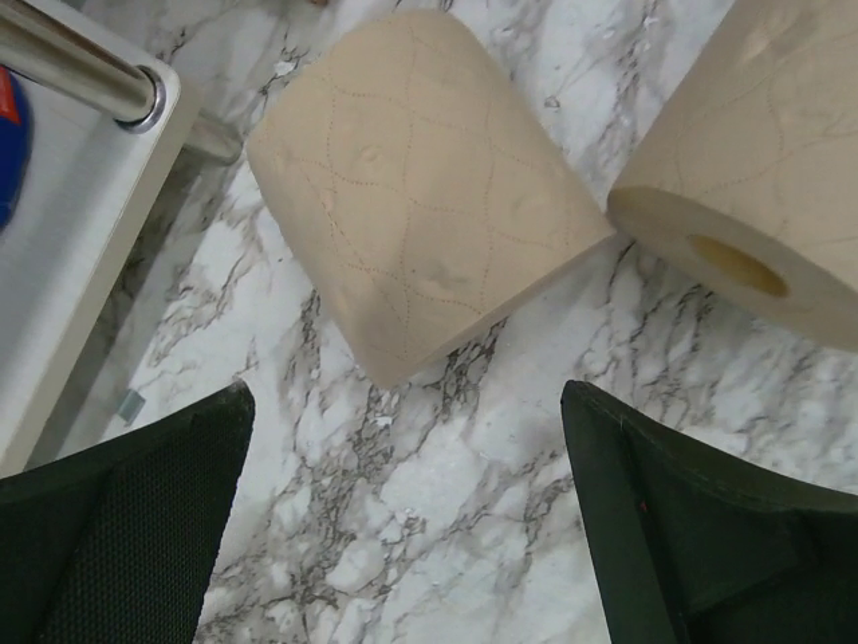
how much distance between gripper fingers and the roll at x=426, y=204 About 6.3 cm
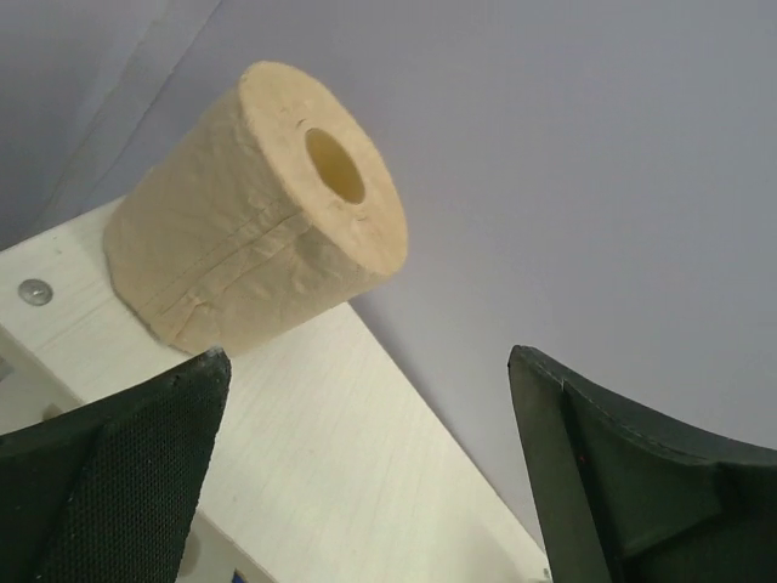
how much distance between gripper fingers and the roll About 8.0 cm
